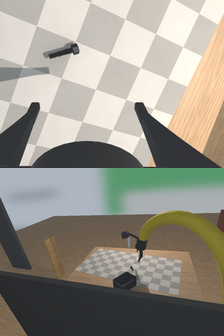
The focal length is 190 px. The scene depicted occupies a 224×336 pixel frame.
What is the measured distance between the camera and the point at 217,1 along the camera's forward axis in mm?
312

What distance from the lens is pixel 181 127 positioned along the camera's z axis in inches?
14.24

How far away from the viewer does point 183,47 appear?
31.5cm

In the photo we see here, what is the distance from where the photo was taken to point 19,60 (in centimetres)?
22.8

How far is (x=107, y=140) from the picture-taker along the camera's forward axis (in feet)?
1.025

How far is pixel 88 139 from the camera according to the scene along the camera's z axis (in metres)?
0.299

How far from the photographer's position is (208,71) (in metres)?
0.347

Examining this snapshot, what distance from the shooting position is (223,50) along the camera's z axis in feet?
1.134

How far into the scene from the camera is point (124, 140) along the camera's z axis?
1.065ft
